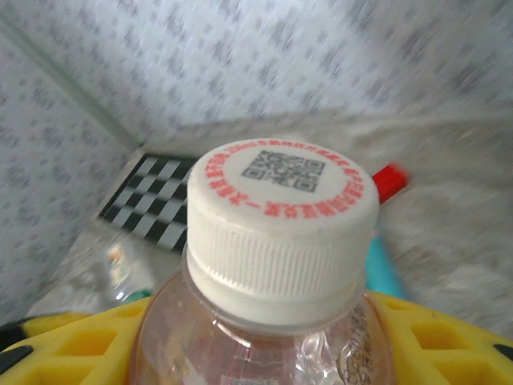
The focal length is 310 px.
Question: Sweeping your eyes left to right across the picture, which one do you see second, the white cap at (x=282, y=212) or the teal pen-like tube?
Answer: The teal pen-like tube

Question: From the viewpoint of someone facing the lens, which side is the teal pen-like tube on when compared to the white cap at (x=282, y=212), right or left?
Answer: Left

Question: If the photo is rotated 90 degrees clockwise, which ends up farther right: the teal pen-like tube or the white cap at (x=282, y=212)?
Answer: The white cap

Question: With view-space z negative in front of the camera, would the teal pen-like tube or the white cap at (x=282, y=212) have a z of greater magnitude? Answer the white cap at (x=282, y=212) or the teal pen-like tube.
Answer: The teal pen-like tube

